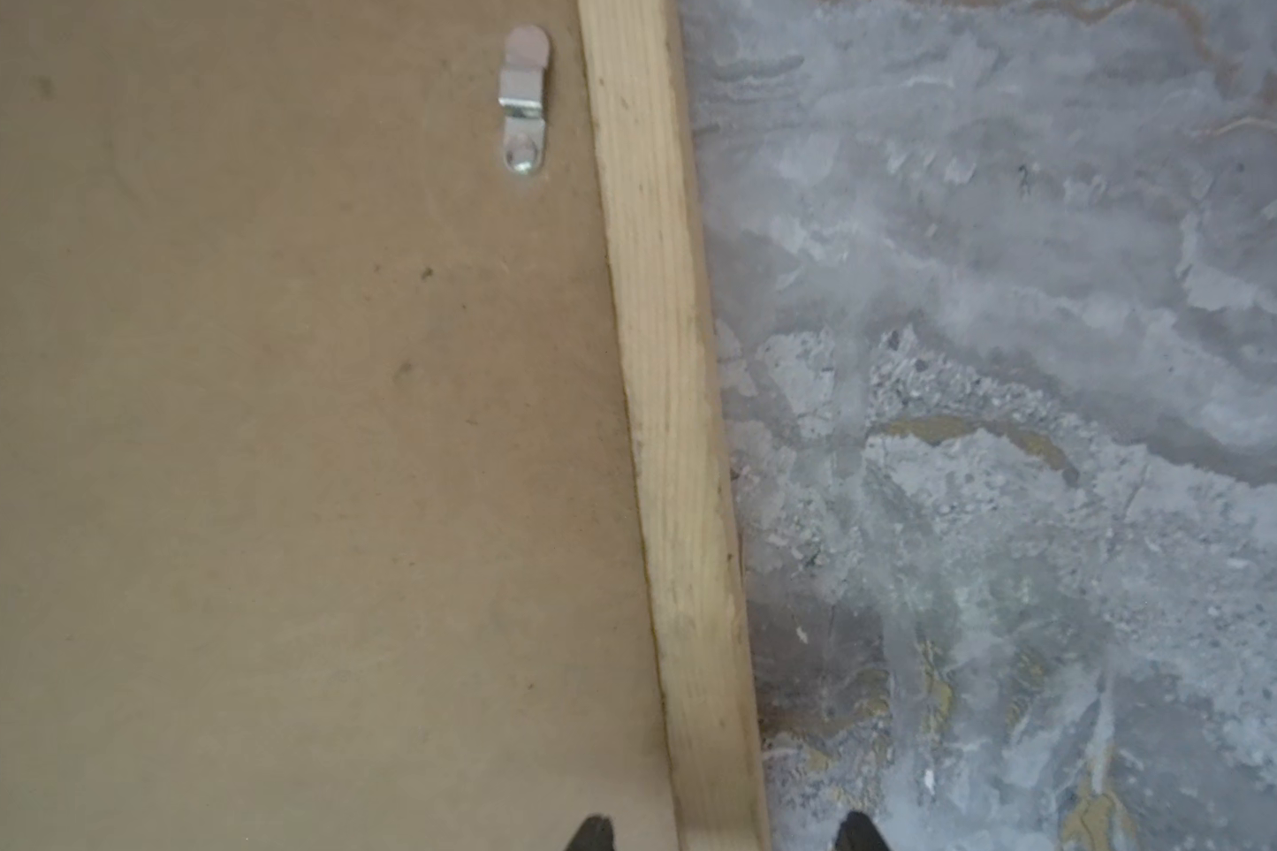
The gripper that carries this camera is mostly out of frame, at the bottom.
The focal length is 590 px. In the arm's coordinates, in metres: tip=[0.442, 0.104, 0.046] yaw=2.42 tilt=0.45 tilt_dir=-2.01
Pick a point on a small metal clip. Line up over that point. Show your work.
Small metal clip: at (526, 43)
Going straight down, the gripper lands at: (725, 809)
Offset right in the image: about -0.035 m
Offset up in the image: about 0.128 m
Image right, in the arm's axes = (cos(yaw), sin(yaw)) = (cos(2.42), sin(2.42)) = (-0.751, 0.661)
Image up, in the arm's axes = (-sin(yaw), cos(yaw)) = (-0.661, -0.751)
Move = offset right * image right + offset up * image up = -0.035 * (-0.751, 0.661) + 0.128 * (-0.661, -0.751) = (-0.058, -0.119) m
Goal = tip + move = (0.442, 0.104) + (-0.058, -0.119) = (0.384, -0.015) m
Length of the move = sqrt((-0.058)^2 + (-0.119)^2) = 0.132 m
Already lined up (within 0.02 m)? 0.132 >= 0.02, so no
